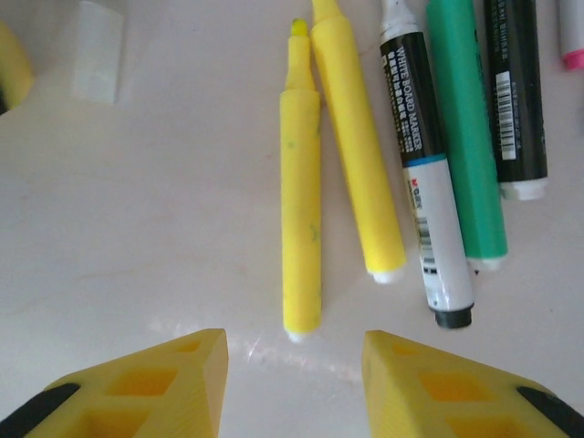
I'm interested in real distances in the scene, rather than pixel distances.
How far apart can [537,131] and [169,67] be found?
14.0 cm

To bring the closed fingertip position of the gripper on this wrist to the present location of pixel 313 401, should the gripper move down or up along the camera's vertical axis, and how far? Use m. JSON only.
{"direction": "down", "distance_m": 0.048}

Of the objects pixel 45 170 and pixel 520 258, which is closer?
pixel 520 258

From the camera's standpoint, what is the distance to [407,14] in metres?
0.124

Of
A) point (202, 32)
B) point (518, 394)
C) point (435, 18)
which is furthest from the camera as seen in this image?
point (202, 32)

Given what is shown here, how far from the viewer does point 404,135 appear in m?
0.128

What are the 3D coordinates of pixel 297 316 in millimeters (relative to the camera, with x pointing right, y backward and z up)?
(3, -143, -39)

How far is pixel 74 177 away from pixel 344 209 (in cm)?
12.1

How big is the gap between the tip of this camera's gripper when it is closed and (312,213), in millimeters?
58

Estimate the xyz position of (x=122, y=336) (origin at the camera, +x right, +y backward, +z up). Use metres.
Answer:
(-0.079, -0.169, -0.056)

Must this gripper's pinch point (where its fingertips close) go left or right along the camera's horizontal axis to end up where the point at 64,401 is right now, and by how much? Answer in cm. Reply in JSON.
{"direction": "left", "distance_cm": 3.9}

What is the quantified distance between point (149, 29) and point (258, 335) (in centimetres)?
13.7

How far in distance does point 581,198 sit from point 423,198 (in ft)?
0.201

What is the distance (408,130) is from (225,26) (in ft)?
0.270

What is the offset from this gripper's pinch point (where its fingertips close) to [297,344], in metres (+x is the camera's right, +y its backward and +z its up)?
(0.002, -0.064, -0.022)

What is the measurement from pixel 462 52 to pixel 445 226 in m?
0.060

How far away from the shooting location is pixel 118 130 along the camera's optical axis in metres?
0.154

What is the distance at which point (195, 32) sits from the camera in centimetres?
14.3

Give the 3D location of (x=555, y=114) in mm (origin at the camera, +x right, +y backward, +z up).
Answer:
(97, -130, 38)

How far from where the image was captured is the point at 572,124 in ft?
0.427

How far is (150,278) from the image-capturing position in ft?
0.532

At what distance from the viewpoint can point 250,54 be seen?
0.142 meters

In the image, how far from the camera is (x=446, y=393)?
0.071 metres

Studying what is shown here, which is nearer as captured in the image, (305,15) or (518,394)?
(518,394)

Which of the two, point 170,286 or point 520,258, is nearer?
point 520,258

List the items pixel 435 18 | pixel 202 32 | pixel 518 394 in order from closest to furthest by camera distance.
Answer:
pixel 518 394
pixel 435 18
pixel 202 32

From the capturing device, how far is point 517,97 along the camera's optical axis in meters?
0.119
